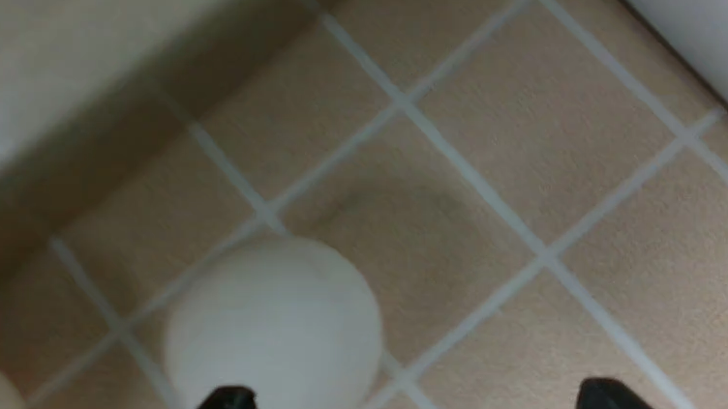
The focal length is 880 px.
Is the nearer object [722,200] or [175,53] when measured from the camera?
[175,53]

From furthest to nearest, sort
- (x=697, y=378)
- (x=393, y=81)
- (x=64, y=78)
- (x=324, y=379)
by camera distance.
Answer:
(x=393, y=81)
(x=697, y=378)
(x=324, y=379)
(x=64, y=78)

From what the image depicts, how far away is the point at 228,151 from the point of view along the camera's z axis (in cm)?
19.5

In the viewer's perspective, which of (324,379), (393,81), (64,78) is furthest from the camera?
(393,81)

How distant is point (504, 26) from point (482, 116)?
0.071 ft

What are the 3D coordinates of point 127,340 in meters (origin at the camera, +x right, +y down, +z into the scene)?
(-0.050, 0.029, 0.186)

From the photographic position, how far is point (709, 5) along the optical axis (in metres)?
0.17

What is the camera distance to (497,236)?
0.18 m

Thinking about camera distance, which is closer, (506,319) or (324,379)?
(324,379)

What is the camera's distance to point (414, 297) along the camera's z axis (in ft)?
0.59

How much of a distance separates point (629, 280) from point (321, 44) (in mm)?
85

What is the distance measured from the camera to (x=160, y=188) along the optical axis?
0.19 metres

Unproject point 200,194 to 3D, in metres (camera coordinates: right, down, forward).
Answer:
(-0.036, -0.002, 0.193)

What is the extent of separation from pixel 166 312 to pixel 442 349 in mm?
59

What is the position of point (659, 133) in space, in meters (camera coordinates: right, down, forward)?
(0.062, -0.015, 0.183)

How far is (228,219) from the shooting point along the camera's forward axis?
0.625 ft

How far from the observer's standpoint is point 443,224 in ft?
0.60

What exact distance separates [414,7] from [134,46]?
0.345 ft

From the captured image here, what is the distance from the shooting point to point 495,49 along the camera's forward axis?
0.19 metres

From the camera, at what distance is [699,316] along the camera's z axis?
173 mm

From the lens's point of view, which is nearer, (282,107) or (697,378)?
(697,378)
